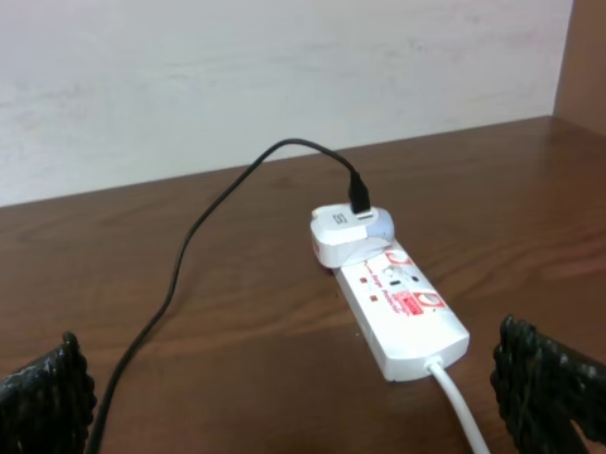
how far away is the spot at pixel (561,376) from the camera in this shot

I'd say 3.0 inches.

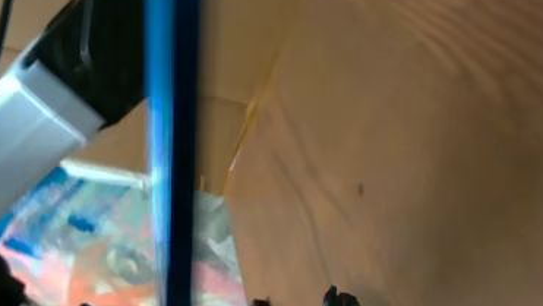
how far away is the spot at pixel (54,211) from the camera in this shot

I'd say 38.0 inches.

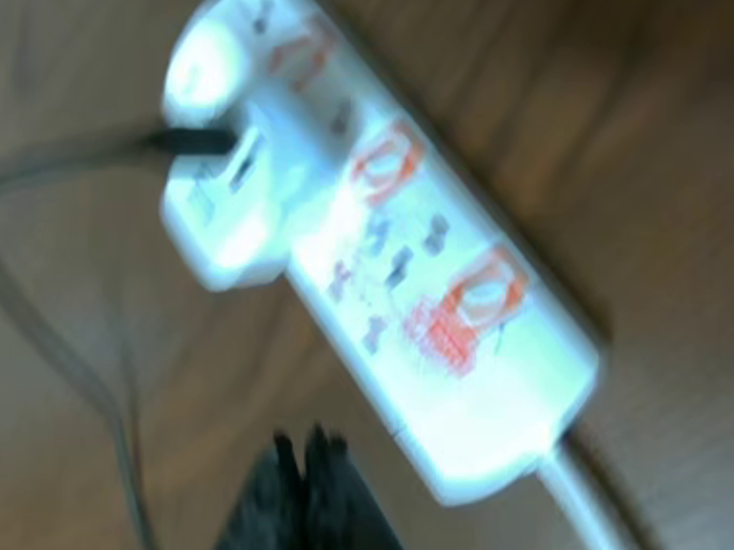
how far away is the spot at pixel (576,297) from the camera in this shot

I'd say 8.3 inches.

